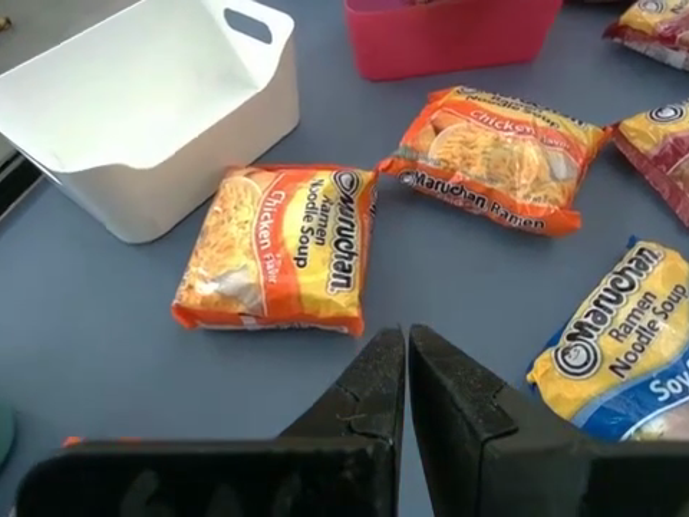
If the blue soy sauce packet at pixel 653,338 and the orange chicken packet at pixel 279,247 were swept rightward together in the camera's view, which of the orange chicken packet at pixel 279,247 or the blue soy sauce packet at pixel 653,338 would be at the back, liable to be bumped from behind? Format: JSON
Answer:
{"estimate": "the orange chicken packet"}
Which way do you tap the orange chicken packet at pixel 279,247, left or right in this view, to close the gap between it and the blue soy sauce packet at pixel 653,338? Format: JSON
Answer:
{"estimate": "right"}
